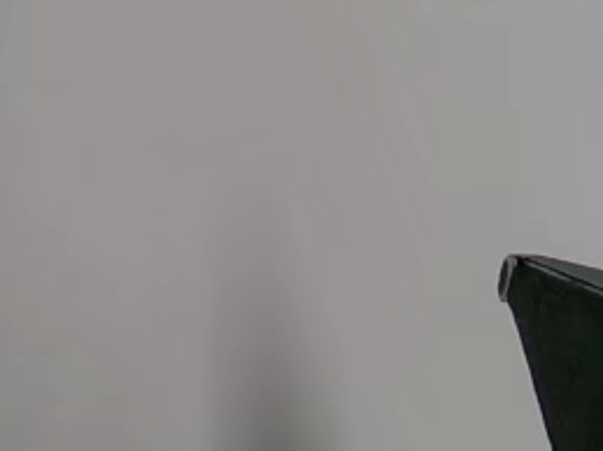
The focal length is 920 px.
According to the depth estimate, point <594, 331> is 3.5 in from the camera.
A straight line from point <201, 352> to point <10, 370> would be 1.2 in long.
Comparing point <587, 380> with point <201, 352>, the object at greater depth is point <201, 352>.
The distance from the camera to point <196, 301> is 5.7 in.
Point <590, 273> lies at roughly 3.9 in from the camera.
